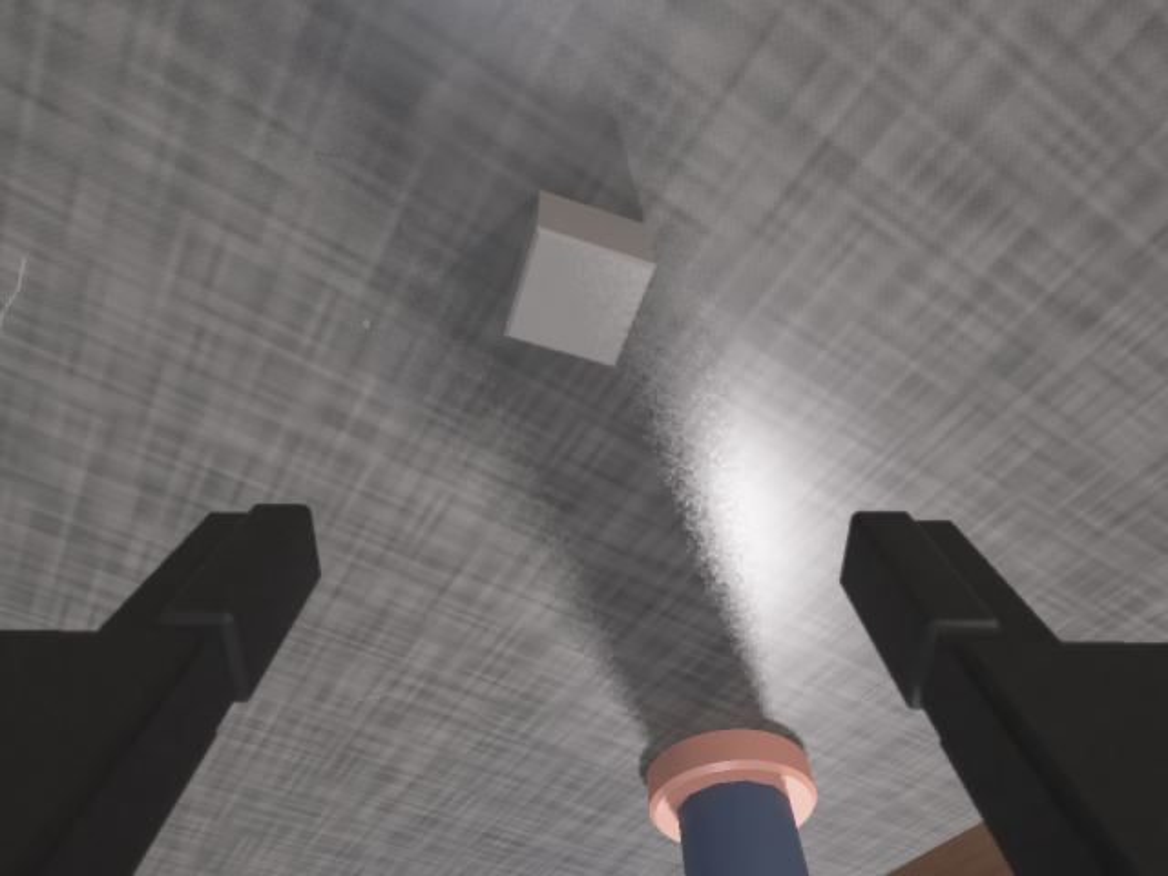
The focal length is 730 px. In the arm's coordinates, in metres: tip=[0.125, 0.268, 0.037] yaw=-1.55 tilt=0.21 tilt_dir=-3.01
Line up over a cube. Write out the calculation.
Cube: at (579, 280)
Spot straight below the gripper: (574, 275)
Offset right in the image ≈ 0.002 m
Offset up in the image ≈ -0.002 m
Image right, in the arm's axes = (cos(yaw), sin(yaw)) = (cos(-1.55), sin(-1.55)) = (0.021, -1.000)
Image up, in the arm's axes = (-sin(yaw), cos(yaw)) = (1.000, 0.021)
Move = offset right * image right + offset up * image up = 0.002 * (0.021, -1.000) + (-0.002) * (1.000, 0.021) = (-0.002, -0.002) m
Target = tip + move = (0.125, 0.268) + (-0.002, -0.002) = (0.123, 0.266) m
Distance to move = sqrt((-0.002)^2 + (-0.002)^2) = 0.003 m
Lined up to begin with (within 0.02 m)? 0.003 < 0.02, so yes
